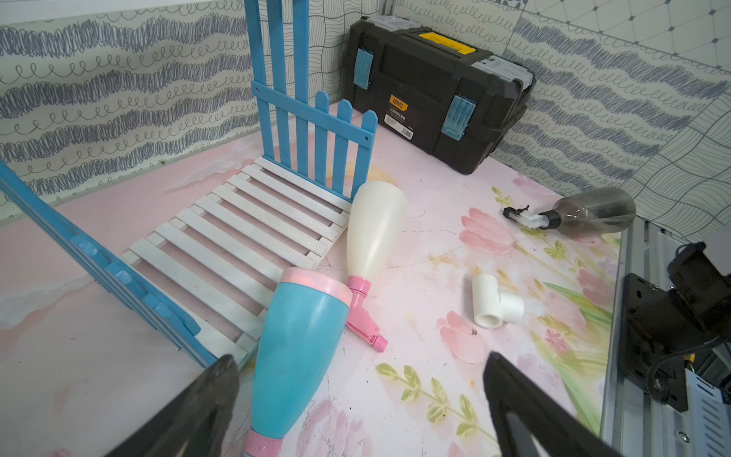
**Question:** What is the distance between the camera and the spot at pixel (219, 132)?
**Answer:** approximately 54.1 centimetres

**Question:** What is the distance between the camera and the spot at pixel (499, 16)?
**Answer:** approximately 56.6 centimetres

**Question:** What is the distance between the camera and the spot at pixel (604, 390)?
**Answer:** approximately 32.3 centimetres

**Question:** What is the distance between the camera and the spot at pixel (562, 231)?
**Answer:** approximately 47.9 centimetres

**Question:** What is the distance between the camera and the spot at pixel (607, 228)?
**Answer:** approximately 47.6 centimetres

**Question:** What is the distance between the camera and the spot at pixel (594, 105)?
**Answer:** approximately 53.5 centimetres

